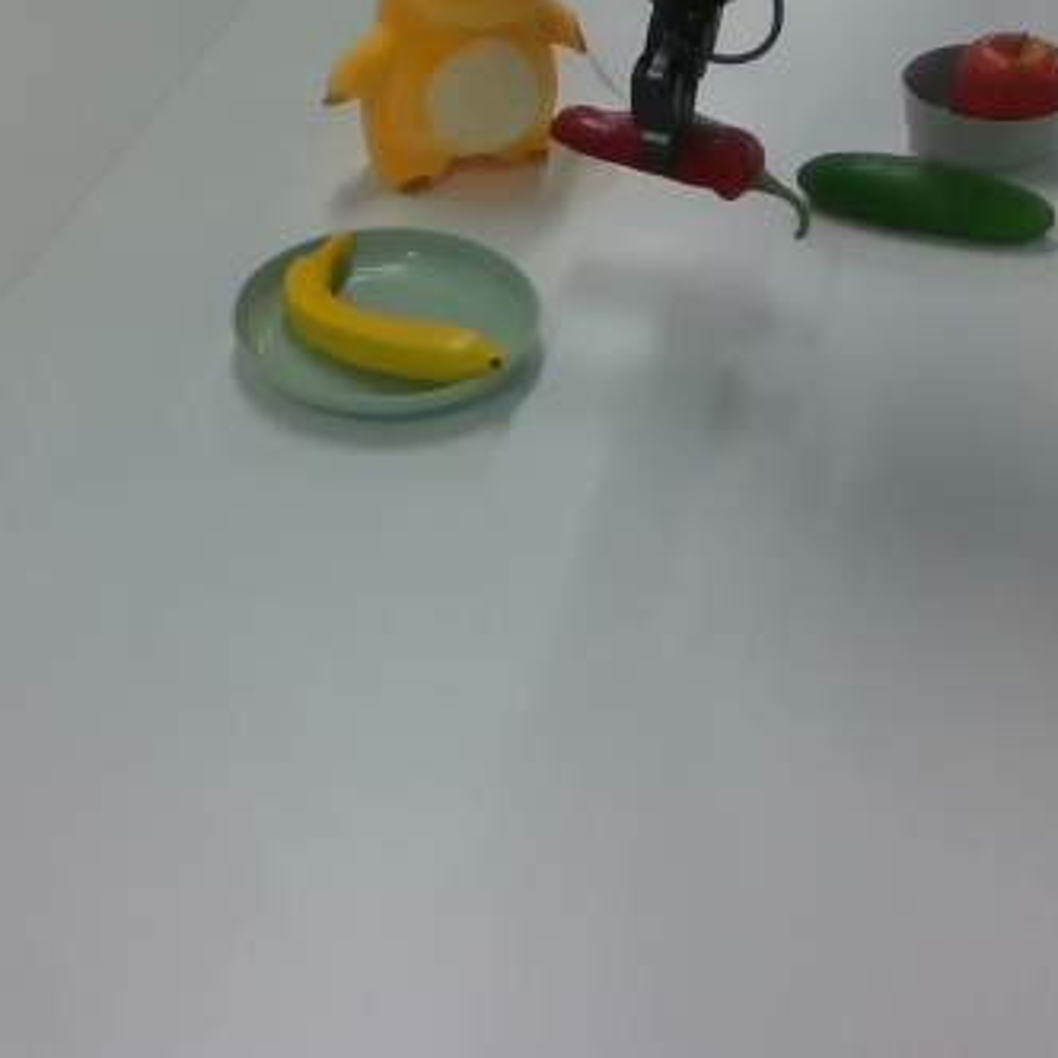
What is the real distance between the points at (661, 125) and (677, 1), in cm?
8.2
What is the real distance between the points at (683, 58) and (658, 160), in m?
0.08
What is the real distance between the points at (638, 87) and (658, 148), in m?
0.07
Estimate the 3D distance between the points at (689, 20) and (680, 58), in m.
0.03
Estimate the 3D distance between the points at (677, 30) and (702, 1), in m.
0.02
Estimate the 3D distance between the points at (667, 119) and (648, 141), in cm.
4.7
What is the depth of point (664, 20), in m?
1.14
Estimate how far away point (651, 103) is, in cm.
115.9
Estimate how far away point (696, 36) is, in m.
1.16
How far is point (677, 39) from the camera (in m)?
1.15
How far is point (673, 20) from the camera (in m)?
1.14
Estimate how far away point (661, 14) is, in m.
1.14
